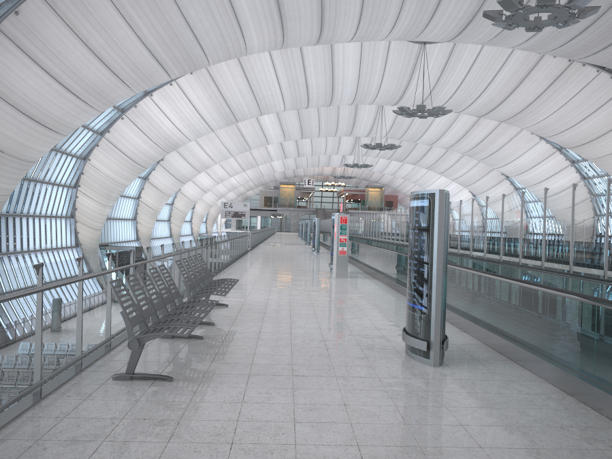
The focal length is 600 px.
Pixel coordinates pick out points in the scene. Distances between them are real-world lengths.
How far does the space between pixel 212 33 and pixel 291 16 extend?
3820mm

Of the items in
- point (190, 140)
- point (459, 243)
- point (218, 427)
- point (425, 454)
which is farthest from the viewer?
point (190, 140)

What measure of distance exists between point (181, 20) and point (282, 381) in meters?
24.2

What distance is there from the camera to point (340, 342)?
24.8 ft

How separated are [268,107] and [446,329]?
41.0 metres

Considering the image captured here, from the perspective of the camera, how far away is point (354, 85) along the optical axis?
45.7m

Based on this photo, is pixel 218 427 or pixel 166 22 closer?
pixel 218 427

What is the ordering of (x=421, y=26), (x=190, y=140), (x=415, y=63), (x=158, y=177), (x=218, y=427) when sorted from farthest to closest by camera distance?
(x=158, y=177), (x=190, y=140), (x=415, y=63), (x=421, y=26), (x=218, y=427)

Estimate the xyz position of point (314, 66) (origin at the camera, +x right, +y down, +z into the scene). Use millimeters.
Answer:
(638, -11673, 43034)

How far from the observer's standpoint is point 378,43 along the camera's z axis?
41325mm

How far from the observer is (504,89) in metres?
45.0

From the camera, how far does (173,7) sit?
1017 inches

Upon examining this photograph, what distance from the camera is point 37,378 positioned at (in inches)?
195

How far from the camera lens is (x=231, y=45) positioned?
30.0m

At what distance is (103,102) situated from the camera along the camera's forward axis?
30.4 meters

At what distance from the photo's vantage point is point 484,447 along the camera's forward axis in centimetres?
406

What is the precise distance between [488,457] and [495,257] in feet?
28.5

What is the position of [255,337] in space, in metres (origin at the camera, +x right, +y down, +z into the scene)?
(-0.64, 1.38, 7.74)

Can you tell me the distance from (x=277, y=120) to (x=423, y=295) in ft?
187

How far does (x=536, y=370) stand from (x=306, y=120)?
58200 millimetres

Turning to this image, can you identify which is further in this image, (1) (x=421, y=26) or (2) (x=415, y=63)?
(2) (x=415, y=63)

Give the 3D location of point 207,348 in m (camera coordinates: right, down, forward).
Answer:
(-1.12, 1.36, 6.97)

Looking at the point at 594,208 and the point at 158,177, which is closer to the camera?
the point at 594,208
